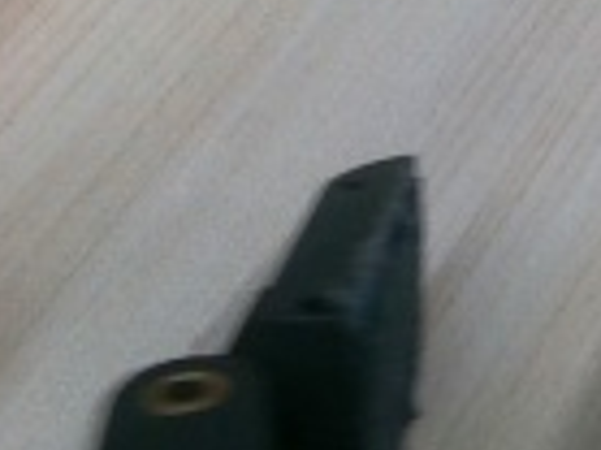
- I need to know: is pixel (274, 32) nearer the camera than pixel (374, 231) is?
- no
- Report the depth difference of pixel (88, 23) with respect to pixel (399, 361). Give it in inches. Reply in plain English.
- Pixel (88, 23) is farther by 2.1 inches.
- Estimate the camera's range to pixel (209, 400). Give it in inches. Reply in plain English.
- It's about 2.7 inches away.
